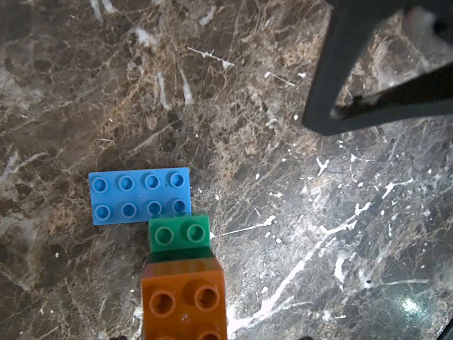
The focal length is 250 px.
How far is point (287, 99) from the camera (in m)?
0.193
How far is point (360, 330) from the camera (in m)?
0.221
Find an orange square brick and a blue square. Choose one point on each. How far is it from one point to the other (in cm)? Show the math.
Orange square brick: pixel (184, 286), depth ≈ 9.5 cm
Blue square: pixel (136, 195), depth ≈ 16.5 cm
Difference across the image ≈ 5.2 cm
Depth difference = 16.5 - 9.5 = 7.0 cm
Total distance = √(difference across the image² + depth difference²) = √(5.2² + 7.0²) = 8.7 cm
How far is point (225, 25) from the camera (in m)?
0.182
